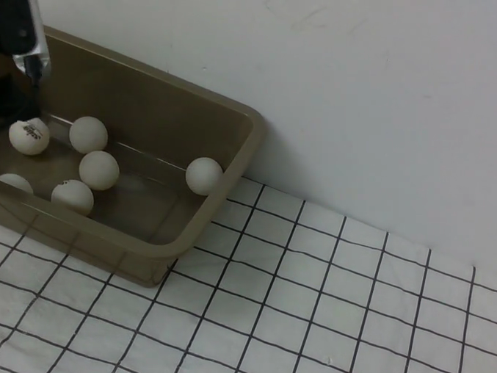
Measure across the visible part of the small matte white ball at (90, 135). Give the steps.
Actual size: about 4.0 cm
Endpoints: (70, 135), (108, 135)
Apparent size = 108 - 70 = 38 px
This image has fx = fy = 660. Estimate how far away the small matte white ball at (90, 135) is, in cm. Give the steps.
Distance from the camera = focal length * actual size / apparent size = 660 * 4.0 / 38 = 69.5 cm
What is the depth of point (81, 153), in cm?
72.3
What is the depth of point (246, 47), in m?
0.630
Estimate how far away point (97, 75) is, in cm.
69.9
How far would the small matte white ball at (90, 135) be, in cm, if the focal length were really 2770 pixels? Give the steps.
Distance from the camera = focal length * actual size / apparent size = 2770 * 4.0 / 38 = 291.6 cm
